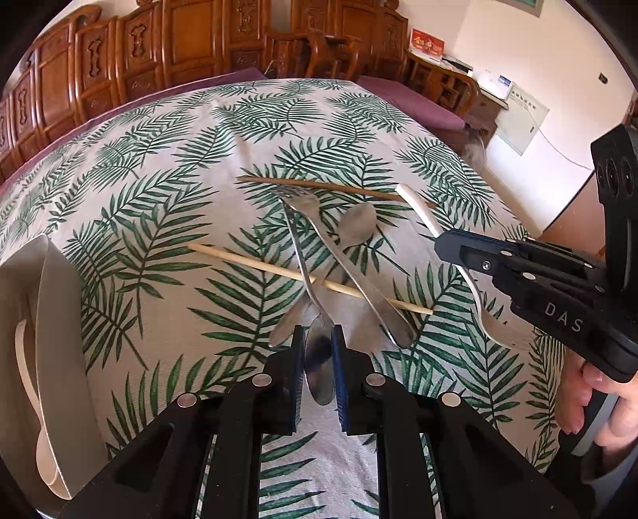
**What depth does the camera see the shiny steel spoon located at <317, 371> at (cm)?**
About 13.4 cm

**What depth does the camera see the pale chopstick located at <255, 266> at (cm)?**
About 17.1 cm

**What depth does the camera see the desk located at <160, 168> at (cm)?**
About 22.0 cm

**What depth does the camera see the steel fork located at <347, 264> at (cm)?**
About 18.1 cm

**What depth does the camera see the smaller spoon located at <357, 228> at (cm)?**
About 19.5 cm

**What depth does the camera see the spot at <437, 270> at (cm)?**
About 19.8 cm

